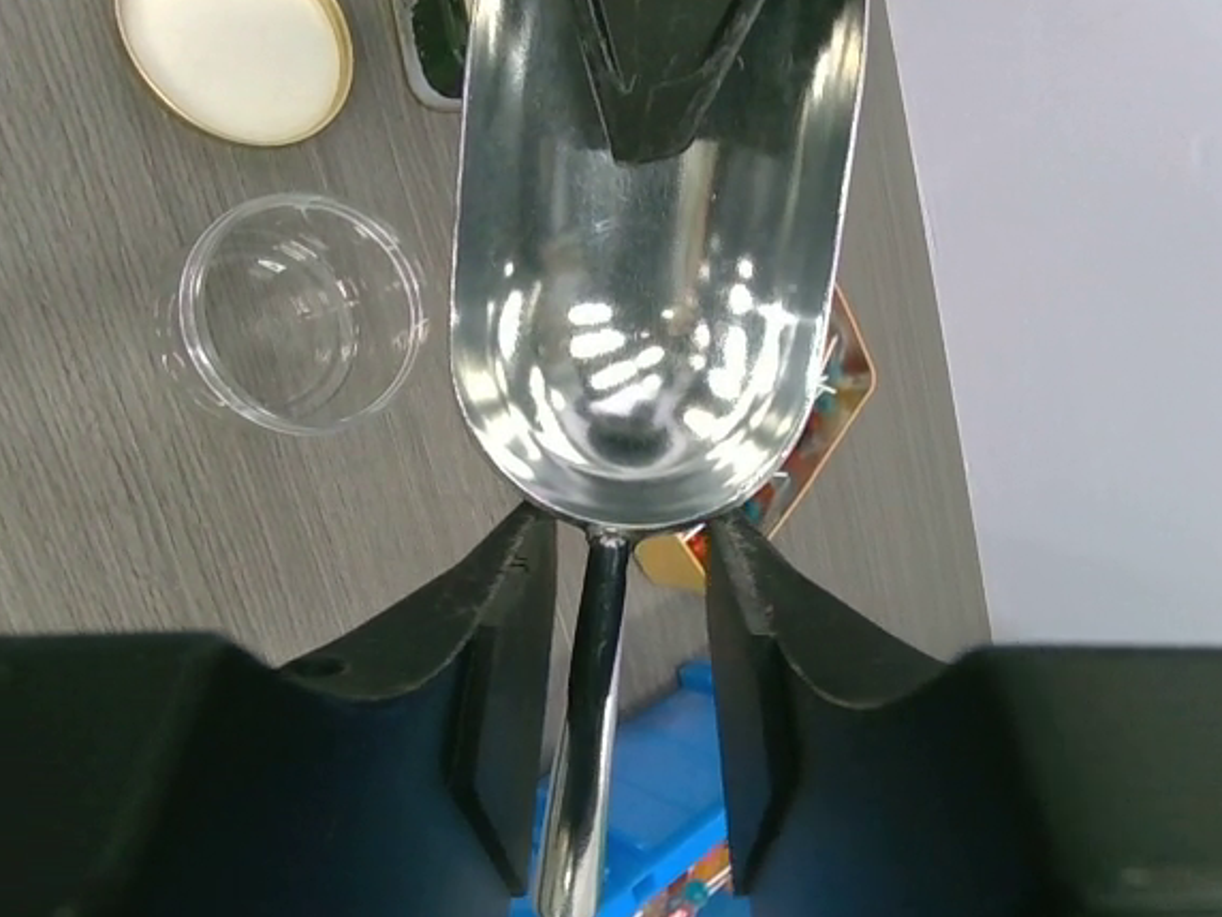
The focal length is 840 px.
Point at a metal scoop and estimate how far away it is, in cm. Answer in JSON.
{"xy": [639, 304], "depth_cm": 13.1}
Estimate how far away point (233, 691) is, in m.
0.037
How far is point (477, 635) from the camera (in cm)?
8.3
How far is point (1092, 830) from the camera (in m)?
0.030
